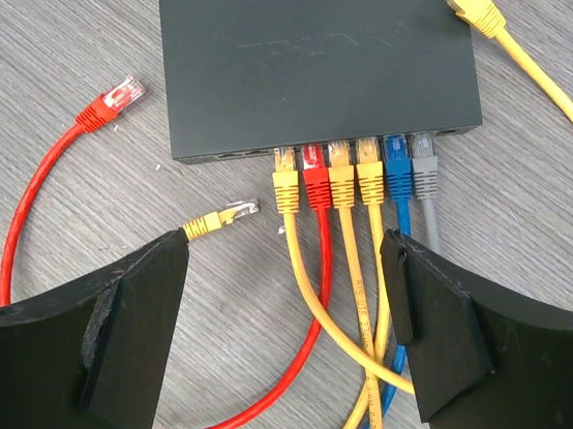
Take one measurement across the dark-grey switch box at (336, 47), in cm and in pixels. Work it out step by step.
Real span ≈ 15.6 cm
Endpoints: (165, 68), (470, 32)
Apparent span = √((470 − 165)² + (68 − 32)²) = 307 px
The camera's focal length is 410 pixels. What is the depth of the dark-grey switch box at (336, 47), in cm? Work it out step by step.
Depth = focal length × real span / apparent span = 410 × 15.6 / 307 = 20.8 cm
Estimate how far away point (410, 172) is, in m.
0.208
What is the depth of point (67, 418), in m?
0.075
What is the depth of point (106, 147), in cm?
23.5
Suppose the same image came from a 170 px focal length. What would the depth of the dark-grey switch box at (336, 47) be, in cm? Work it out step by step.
Depth = focal length × real span / apparent span = 170 × 15.6 / 307 = 8.6 cm
